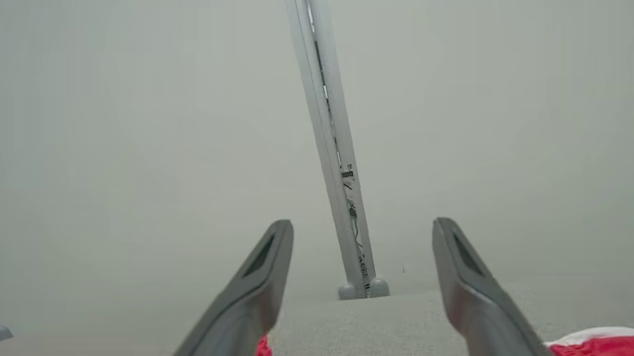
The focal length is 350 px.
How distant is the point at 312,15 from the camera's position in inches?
24.46

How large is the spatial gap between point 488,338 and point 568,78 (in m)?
0.66

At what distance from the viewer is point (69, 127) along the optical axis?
76.0 centimetres

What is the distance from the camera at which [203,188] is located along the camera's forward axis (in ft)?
2.43

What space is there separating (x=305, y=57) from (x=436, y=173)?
0.33 meters

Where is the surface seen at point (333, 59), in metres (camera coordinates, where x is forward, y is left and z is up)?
(0.630, -0.030, 0.216)

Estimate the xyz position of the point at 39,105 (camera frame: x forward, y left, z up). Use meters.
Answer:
(0.759, 0.568, 0.150)

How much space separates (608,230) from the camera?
0.59 m

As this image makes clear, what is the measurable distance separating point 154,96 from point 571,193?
819mm

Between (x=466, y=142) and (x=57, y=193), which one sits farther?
(x=57, y=193)

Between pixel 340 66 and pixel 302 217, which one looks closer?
pixel 340 66

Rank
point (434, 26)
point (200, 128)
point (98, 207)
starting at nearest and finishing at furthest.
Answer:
point (434, 26) → point (200, 128) → point (98, 207)

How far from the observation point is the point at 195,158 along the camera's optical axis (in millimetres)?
728

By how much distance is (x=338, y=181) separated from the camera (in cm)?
69.2

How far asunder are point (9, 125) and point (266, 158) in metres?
0.56

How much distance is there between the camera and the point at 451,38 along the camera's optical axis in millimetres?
577

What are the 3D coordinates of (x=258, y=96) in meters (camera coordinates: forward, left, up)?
(0.674, 0.109, 0.156)

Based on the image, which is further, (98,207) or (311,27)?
(98,207)

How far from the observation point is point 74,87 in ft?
2.41

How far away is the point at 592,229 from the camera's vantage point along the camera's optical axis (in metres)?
0.60

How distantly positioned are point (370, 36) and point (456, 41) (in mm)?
152

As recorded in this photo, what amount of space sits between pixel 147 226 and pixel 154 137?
19.7 cm

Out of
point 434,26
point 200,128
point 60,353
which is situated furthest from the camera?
point 200,128
